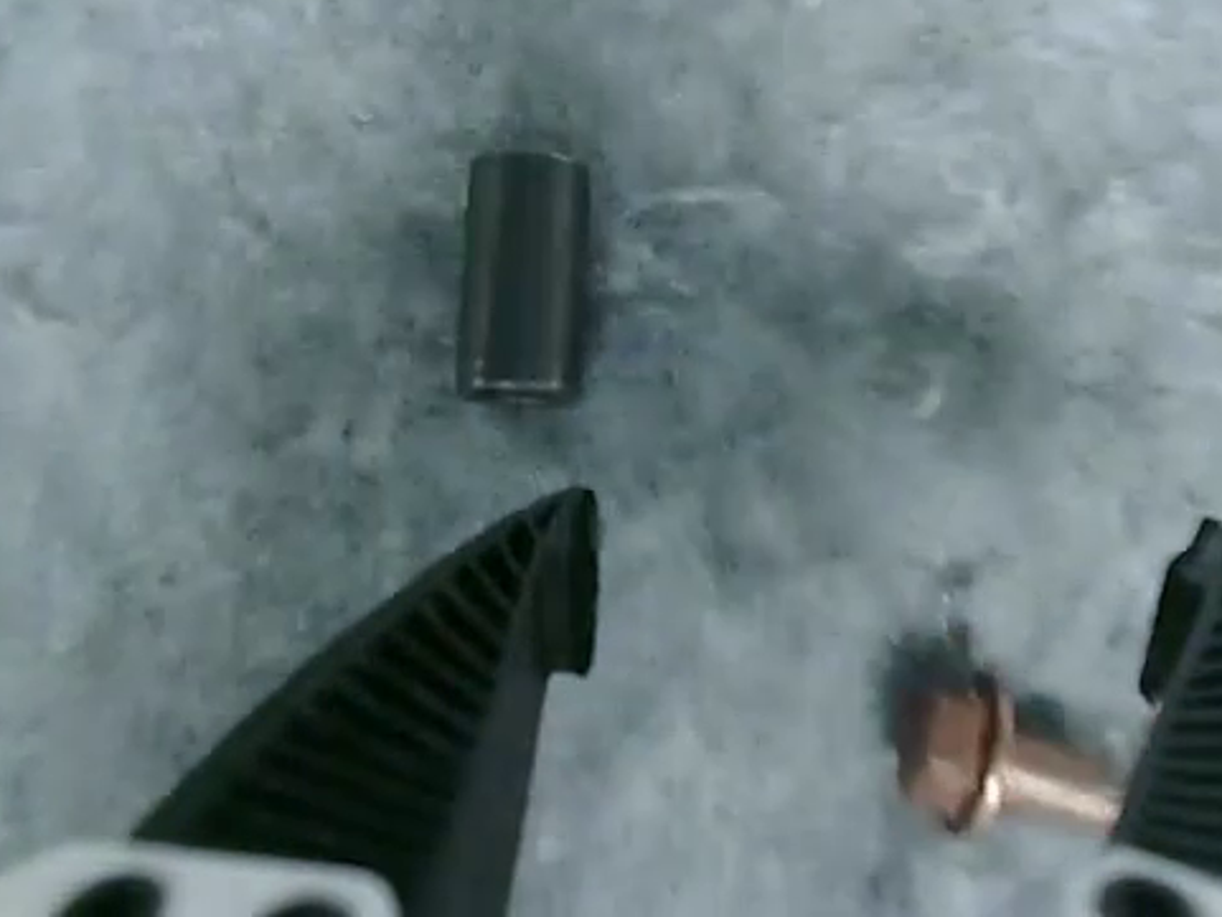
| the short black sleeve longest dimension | 35 mm |
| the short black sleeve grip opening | 18 mm |
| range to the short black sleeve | 156 mm |
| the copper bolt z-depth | 139 mm |
